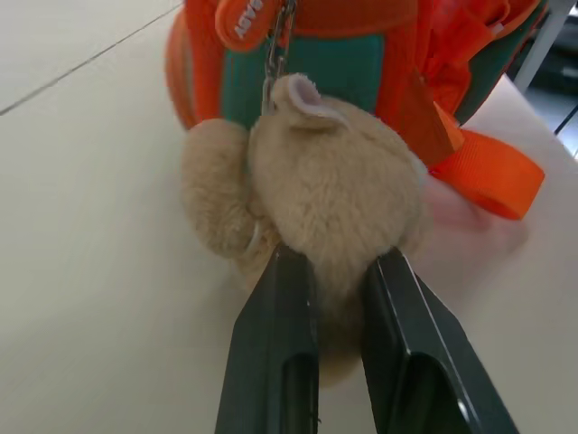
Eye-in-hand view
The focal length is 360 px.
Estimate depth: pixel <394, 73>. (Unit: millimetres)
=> 110 millimetres
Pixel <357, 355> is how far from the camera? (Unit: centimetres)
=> 8.0 centimetres
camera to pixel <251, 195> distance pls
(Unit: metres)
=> 0.103 metres
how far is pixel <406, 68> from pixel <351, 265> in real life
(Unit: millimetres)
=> 71 millimetres
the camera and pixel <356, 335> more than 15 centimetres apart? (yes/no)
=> no
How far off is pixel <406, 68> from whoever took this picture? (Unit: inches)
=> 4.4 inches
